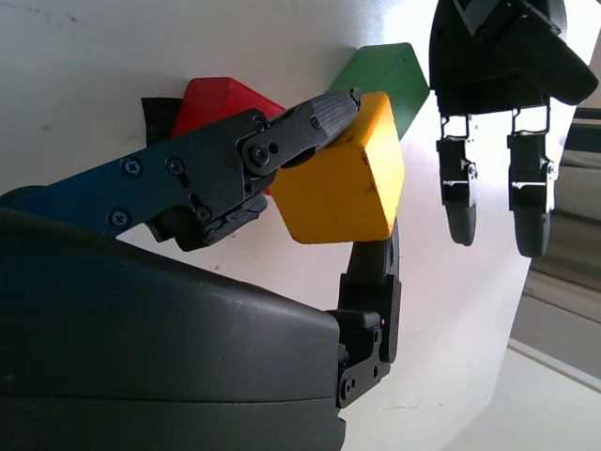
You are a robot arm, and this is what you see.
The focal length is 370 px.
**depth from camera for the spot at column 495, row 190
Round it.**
45 cm

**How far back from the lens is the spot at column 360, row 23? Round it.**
26 cm

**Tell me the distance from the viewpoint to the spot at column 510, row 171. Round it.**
22 cm

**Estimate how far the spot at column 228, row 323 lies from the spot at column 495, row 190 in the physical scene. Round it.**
46 cm

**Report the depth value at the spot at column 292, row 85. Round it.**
24 cm

